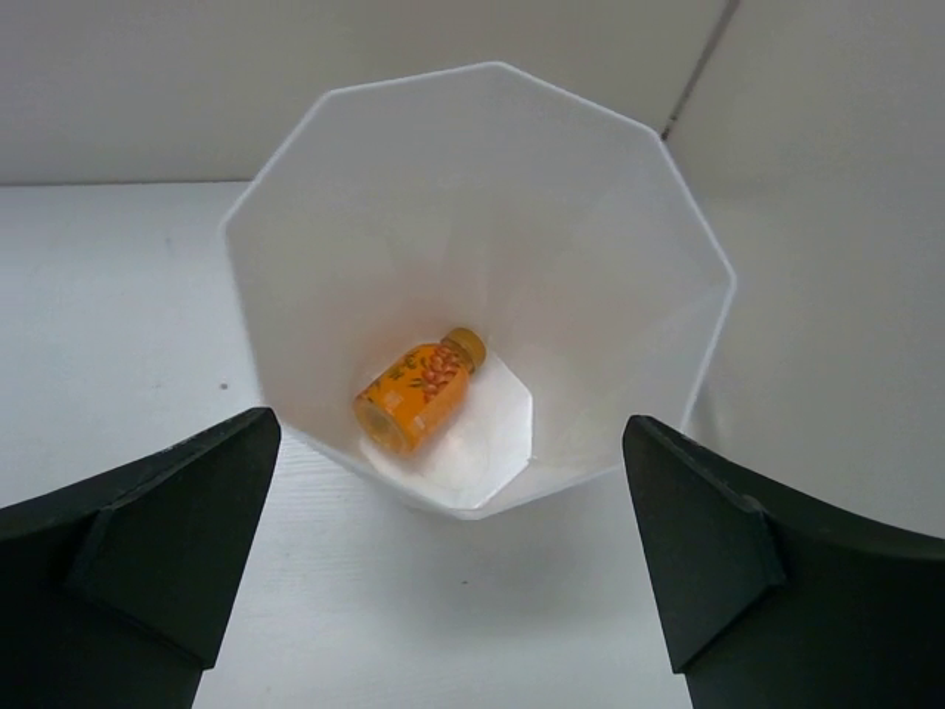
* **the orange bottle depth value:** 437 mm
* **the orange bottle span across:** 62 mm
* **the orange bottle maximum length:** 124 mm
